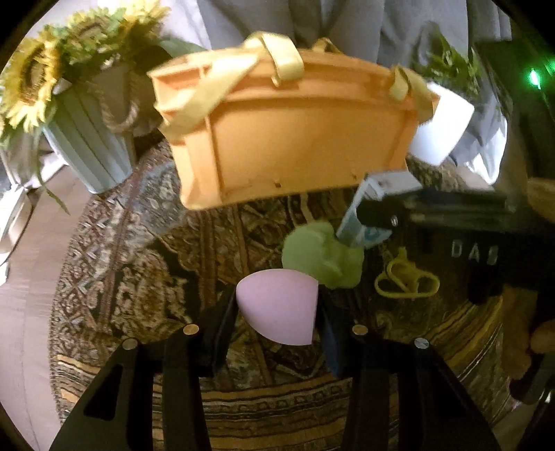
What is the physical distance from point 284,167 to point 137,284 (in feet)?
0.588

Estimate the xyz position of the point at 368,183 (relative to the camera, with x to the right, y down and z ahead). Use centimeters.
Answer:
(6.3, -3.6, 13.2)

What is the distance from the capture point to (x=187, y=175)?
0.637 ft

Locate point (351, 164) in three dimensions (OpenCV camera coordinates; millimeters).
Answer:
(89, -82, 226)

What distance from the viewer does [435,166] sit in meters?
0.316

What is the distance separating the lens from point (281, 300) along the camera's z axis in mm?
94

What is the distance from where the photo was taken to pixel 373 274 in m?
0.176

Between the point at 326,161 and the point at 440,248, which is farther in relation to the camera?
the point at 326,161

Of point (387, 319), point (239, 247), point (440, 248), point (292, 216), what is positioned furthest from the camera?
point (292, 216)

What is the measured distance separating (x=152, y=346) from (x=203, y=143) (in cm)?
14.6

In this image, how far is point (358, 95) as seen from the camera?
0.144 m

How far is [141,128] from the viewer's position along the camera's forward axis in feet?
1.062

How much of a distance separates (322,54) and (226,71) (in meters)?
0.071

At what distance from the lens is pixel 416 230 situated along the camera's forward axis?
73 mm

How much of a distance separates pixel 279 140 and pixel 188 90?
94mm

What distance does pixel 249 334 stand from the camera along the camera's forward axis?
0.142m

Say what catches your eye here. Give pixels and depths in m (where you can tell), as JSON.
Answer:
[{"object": "green sponge", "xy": [322, 257], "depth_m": 0.136}, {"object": "rug", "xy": [138, 271], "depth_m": 0.164}, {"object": "pink sponge", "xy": [279, 307], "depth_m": 0.093}, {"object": "yellow band", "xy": [406, 281]}]

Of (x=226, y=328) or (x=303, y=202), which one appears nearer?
(x=226, y=328)
